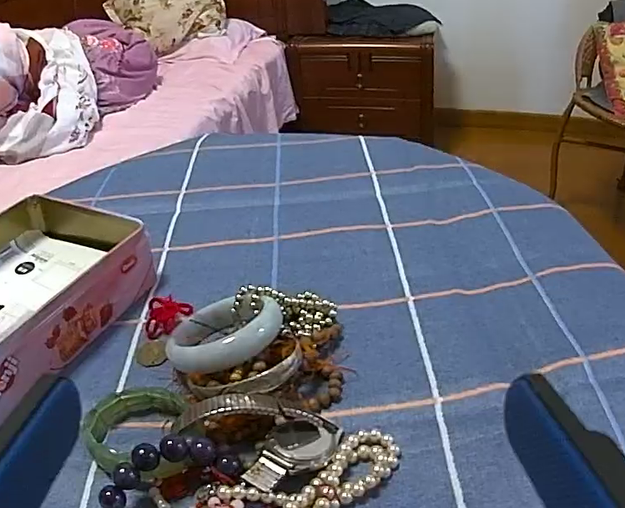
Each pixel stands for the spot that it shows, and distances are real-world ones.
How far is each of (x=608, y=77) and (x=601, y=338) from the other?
1321 mm

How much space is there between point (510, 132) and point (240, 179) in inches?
75.73

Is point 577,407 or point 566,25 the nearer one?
point 577,407

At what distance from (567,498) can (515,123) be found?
7.528ft

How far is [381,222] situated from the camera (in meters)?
0.42

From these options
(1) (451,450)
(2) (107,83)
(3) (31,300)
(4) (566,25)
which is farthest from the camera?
(4) (566,25)

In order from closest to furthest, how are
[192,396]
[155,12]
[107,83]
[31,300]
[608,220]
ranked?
[192,396], [31,300], [107,83], [608,220], [155,12]

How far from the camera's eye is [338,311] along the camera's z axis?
0.34 meters

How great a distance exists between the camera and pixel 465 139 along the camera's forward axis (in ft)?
6.75

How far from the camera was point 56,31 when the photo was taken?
123.7cm

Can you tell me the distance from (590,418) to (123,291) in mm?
311

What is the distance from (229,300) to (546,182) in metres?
1.68

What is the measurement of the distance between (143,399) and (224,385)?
2.14 inches

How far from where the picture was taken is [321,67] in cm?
177.0

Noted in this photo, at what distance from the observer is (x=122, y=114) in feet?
4.06

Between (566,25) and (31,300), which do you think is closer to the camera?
(31,300)

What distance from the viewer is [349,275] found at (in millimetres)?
372

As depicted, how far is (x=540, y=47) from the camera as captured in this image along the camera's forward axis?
191.1 cm

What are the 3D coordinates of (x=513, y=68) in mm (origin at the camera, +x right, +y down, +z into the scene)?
(878, -789, 1993)

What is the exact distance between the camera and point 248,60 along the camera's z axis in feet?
5.24

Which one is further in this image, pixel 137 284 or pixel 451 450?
pixel 137 284

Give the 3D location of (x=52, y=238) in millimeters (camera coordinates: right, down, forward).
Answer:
(-244, -12, 437)

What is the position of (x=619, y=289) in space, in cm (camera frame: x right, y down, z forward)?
(22.0, 2.7, 31.9)
